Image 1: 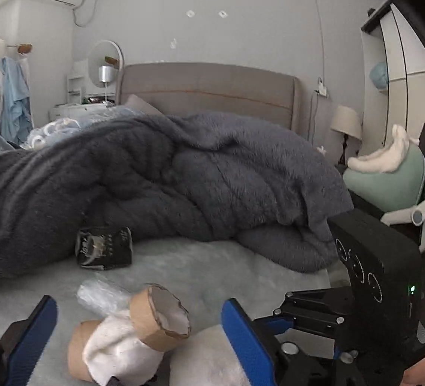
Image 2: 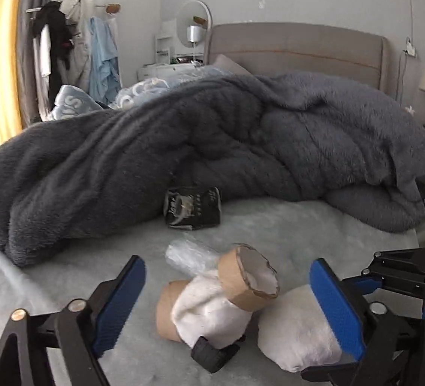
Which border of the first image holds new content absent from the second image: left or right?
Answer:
Right.
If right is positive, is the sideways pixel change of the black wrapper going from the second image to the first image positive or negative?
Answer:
Negative.
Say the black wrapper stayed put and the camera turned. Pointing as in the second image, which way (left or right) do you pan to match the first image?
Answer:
Right.
